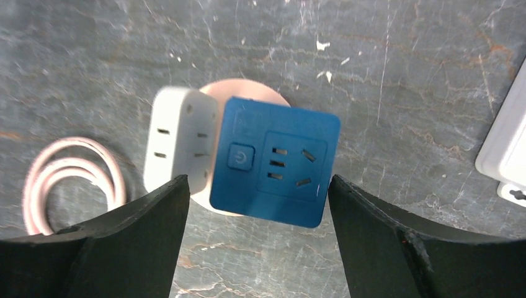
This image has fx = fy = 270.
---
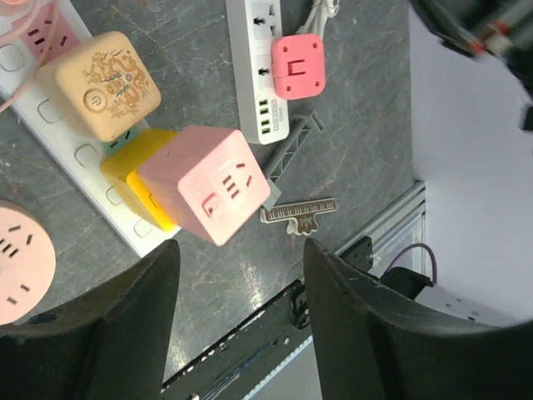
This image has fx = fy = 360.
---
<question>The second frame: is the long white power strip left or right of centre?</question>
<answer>left</answer>
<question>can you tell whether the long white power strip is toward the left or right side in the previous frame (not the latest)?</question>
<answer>right</answer>
